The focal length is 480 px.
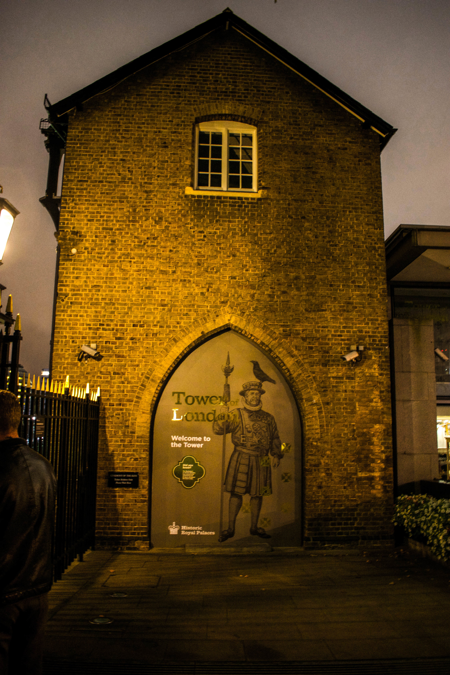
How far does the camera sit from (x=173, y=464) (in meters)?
8.43

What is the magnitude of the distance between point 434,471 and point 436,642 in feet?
16.3

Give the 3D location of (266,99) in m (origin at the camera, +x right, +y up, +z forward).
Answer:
(0.80, 4.59, 9.26)

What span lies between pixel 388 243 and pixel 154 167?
4.59m

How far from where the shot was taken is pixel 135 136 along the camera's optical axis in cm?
891

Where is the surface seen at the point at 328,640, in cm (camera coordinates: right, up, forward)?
(102, -297, 470)

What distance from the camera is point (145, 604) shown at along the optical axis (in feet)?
18.2

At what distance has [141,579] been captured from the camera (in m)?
6.51

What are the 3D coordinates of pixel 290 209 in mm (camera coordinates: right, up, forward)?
(1213, 2377, 8945)

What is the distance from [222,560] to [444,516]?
353 centimetres

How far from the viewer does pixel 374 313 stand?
29.0 ft

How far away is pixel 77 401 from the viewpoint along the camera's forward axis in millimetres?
6906

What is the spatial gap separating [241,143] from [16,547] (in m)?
8.35

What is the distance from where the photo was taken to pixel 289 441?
8602mm

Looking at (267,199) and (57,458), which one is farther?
(267,199)

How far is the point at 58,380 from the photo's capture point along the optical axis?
26.4ft

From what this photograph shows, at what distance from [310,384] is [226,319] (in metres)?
1.88

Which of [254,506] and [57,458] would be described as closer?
[57,458]

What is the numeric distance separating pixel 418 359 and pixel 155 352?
5240mm

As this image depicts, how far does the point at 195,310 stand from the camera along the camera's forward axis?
8539 mm
